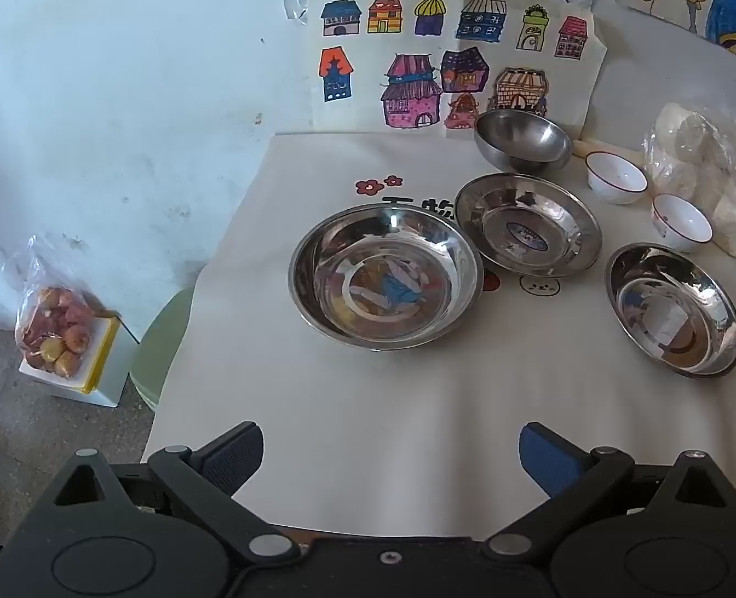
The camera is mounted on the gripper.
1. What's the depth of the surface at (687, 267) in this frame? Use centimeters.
34.3
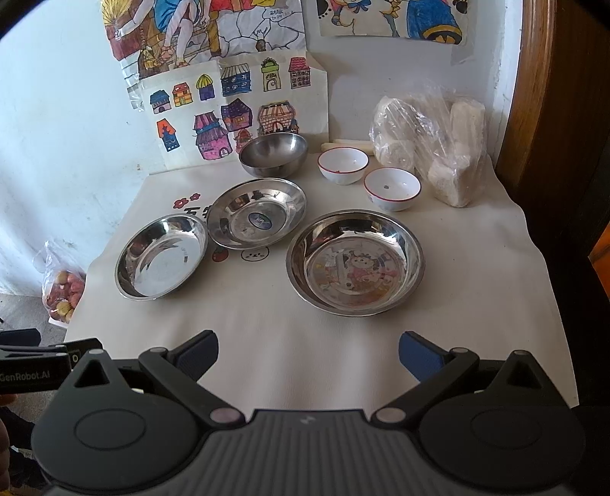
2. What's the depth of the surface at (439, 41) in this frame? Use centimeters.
34.4
